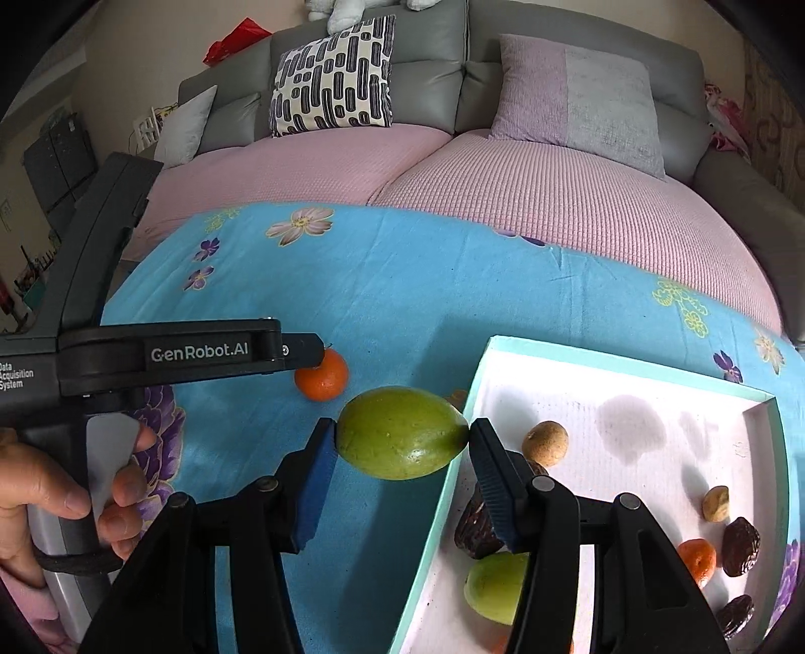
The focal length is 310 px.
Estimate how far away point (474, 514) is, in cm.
12.8
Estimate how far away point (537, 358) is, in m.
0.18
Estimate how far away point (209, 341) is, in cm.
10.8
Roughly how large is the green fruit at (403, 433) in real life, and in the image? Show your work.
Physical span ≈ 5.1 cm
Edges: (336, 429), (468, 437)
Span in the image = √((468 − 336)² + (437 − 429)²) = 132 px
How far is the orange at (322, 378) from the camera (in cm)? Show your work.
Physical span ≈ 3.5 cm
Edges: (302, 393), (345, 362)
Span in the image = √((345 − 302)² + (393 − 362)²) = 53 px
Depth = focal length × physical span ÷ span in the image = 310 × 3.5 ÷ 53 = 20.5 cm
